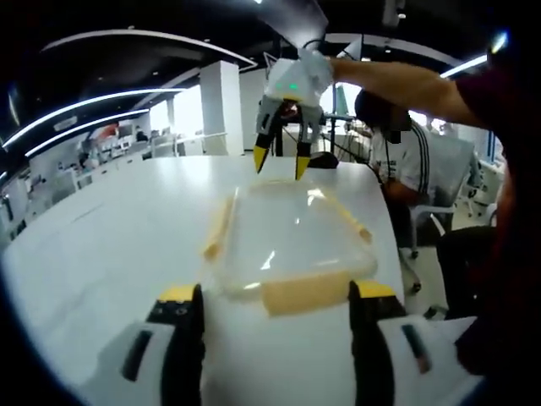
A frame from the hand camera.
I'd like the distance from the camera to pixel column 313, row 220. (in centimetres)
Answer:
Looks like 22.5 cm.
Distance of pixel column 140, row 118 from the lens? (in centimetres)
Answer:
Around 497.0 cm.
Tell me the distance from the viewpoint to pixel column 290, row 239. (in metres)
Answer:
That's 0.190 m.
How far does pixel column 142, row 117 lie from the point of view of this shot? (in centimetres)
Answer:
Close to 496.4 cm.
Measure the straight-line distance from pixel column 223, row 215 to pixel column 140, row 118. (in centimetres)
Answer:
Estimated: 780.6 cm.
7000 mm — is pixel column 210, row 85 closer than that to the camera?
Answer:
Yes
